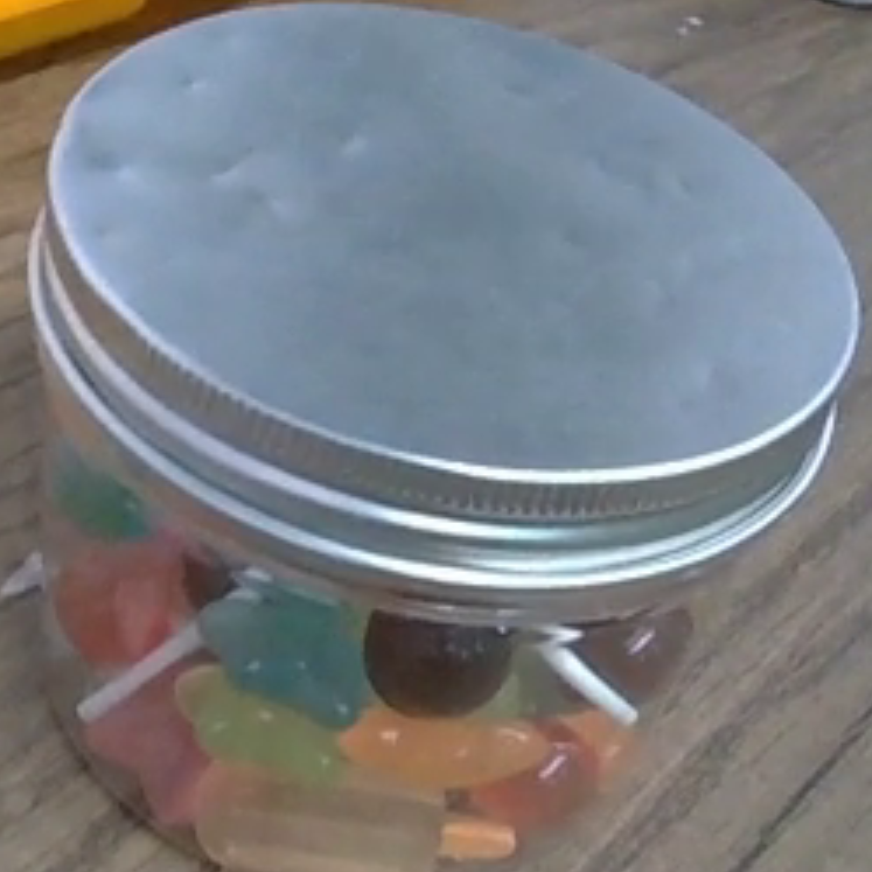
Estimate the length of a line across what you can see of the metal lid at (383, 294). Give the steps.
Real size ≈ 7.4 cm
Edge pixels: (42, 217), (830, 397)
Size in pixels = √((830 - 42)² + (397 - 217)²) = 808 px
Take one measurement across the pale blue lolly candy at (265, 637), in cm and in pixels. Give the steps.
Real size ≈ 1.8 cm
Edge pixels: (204, 611), (365, 680)
Size in pixels = √((365 - 204)² + (680 - 611)²) = 175 px
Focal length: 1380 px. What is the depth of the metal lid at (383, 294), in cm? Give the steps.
Depth = focal length · real size / size in pixels = 1380 · 7.4 / 808 = 12.6 cm
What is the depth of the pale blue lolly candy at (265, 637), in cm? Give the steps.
Depth = focal length · real size / size in pixels = 1380 · 1.8 / 175 = 14.2 cm
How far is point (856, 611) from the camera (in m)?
0.204
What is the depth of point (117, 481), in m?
0.138
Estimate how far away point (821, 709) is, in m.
0.189
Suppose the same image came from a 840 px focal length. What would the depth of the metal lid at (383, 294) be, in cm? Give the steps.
Depth = focal length · real size / size in pixels = 840 · 7.4 / 808 = 7.7 cm
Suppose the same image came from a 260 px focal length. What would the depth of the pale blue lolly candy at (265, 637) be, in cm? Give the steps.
Depth = focal length · real size / size in pixels = 260 · 1.8 / 175 = 2.7 cm
